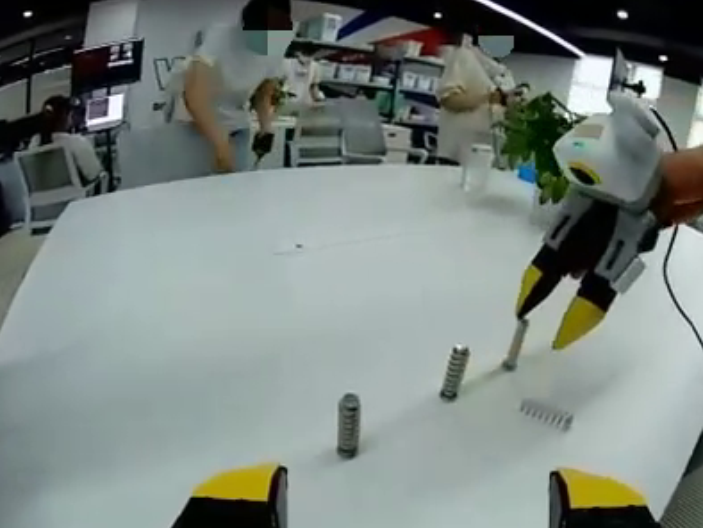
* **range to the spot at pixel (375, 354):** 372 mm
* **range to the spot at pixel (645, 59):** 3897 mm
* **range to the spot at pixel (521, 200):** 1083 mm
